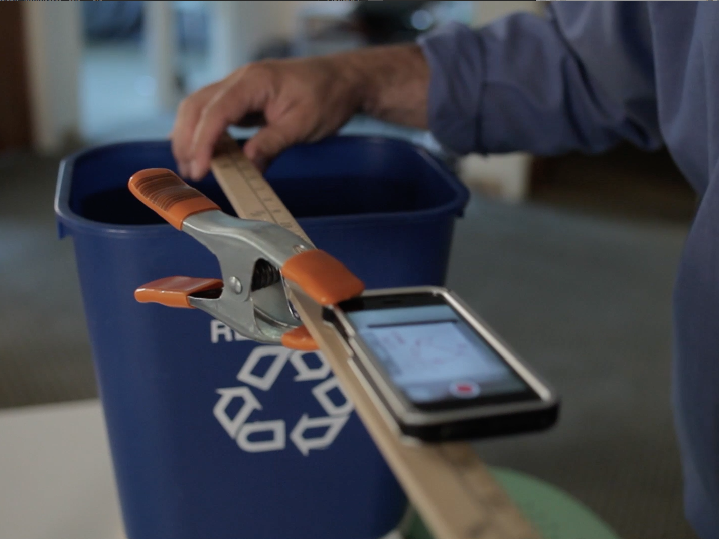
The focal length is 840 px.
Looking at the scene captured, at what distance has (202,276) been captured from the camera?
0.57 metres

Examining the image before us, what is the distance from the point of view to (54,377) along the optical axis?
1.69 metres

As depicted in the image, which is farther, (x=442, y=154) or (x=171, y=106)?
(x=171, y=106)

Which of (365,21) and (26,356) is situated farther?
(365,21)

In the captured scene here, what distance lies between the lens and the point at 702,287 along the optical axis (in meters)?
0.66

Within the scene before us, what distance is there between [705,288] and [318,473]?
34cm

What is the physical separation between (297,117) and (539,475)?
0.97 m

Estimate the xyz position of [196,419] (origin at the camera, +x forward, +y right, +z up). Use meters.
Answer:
(0.63, -0.12, -0.11)

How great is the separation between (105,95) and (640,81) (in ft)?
10.7

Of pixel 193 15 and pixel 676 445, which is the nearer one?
pixel 676 445

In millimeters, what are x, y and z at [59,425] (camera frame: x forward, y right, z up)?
(778, -271, -141)

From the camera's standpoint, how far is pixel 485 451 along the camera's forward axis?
154 cm

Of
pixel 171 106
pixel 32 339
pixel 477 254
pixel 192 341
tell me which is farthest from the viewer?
pixel 171 106

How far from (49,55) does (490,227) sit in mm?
1592

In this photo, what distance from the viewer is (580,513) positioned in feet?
2.59

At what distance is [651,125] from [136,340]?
0.51 m

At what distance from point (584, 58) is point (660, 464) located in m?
0.99

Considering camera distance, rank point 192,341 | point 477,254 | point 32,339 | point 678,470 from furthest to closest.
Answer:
point 477,254 → point 32,339 → point 678,470 → point 192,341

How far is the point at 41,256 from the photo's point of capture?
2.19m

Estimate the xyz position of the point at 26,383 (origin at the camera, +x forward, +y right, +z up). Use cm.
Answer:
(166, -64, -22)

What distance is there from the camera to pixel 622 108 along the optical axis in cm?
79

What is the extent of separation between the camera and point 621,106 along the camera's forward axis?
79cm

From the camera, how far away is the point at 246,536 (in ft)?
2.24
